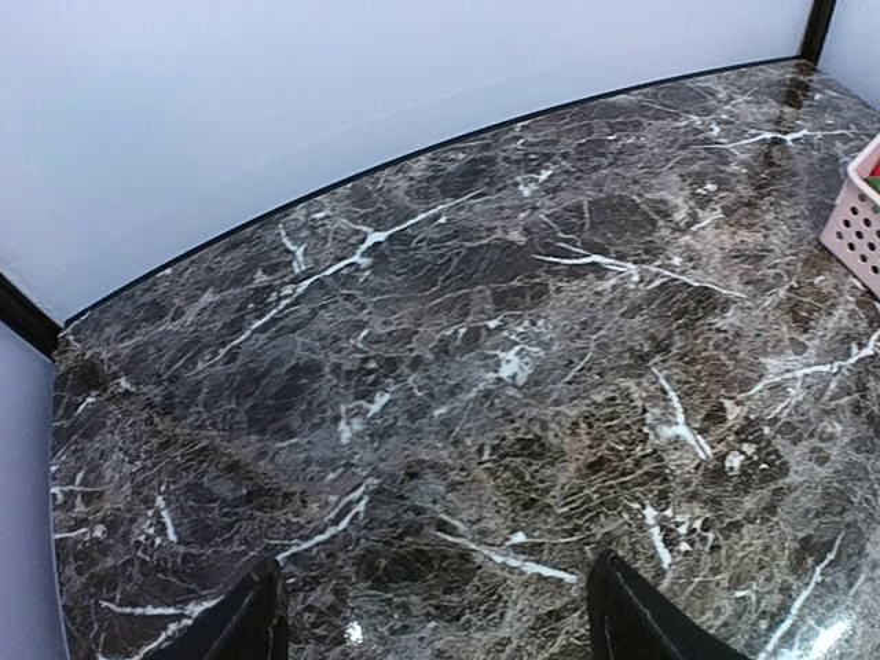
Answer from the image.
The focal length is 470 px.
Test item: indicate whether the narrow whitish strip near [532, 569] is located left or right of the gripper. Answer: right
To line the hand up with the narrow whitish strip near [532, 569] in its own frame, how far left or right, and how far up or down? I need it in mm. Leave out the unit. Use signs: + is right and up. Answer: (55, -130)
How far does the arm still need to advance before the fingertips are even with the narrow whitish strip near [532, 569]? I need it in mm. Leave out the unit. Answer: 100
